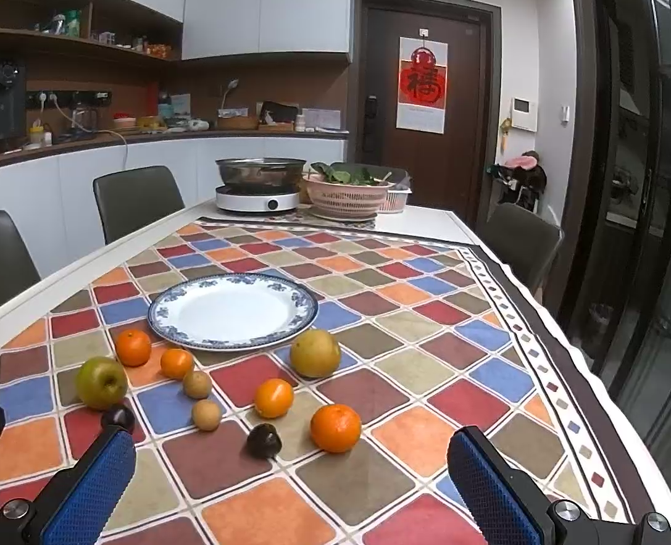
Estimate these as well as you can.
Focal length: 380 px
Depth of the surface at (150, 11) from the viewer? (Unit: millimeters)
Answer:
1537 mm
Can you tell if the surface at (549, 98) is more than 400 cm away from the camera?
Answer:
no
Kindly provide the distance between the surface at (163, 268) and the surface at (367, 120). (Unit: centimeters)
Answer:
217.4 cm
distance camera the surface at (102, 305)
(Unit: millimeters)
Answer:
468 mm
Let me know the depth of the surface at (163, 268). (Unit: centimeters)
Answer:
61.8 cm
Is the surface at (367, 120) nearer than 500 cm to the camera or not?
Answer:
yes
